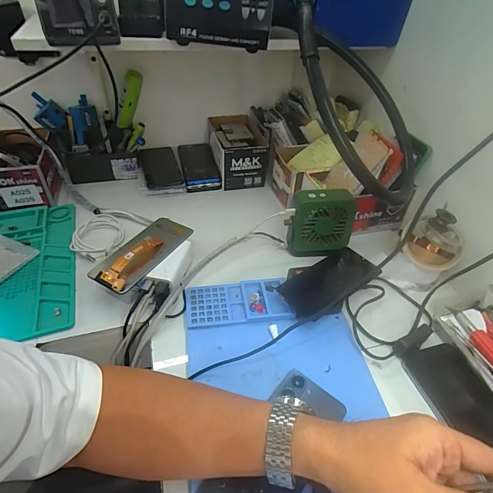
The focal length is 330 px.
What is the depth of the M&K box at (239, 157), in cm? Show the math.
Edge pixels: (238, 115), (238, 189)
Actual span ≈ 16.7 cm
Apparent span = 189 − 115 = 74 px
Distance = focal length × actual span ÷ apparent span = 330 × 16.7 ÷ 74 = 74.5 cm
